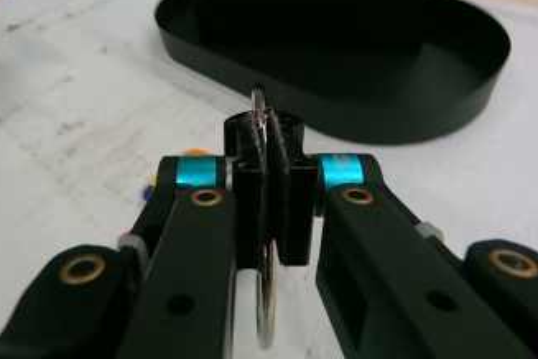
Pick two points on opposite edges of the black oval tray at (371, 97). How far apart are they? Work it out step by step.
Real size: about 24.5 cm
Edges: (173, 59), (497, 73)
Size in pixels = sqrt((497 - 173)^2 + (73 - 59)^2) = 324 px
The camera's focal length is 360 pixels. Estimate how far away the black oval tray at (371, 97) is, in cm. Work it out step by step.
Distance = focal length * real size / size in pixels = 360 * 24.5 / 324 = 27.2 cm
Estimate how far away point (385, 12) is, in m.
0.26
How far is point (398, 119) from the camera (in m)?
0.20
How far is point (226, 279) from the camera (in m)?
0.05
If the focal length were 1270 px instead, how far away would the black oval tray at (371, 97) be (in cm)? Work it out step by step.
Distance = focal length * real size / size in pixels = 1270 * 24.5 / 324 = 96.0 cm
